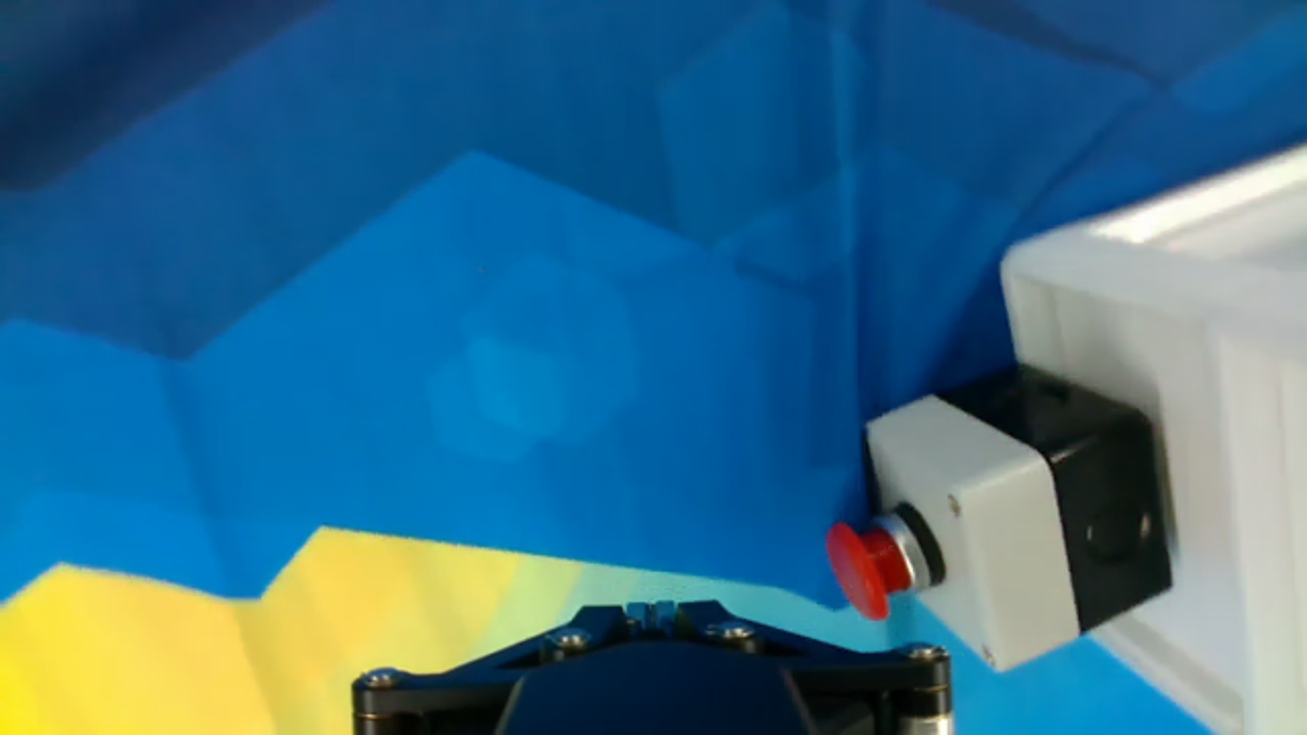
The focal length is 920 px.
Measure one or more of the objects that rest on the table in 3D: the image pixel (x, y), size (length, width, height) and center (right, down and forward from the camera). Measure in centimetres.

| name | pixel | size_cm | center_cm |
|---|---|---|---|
| red emergency stop button | [870, 566] | [3.0, 1.8, 4.1] | [7.6, 6.9, 33.8] |

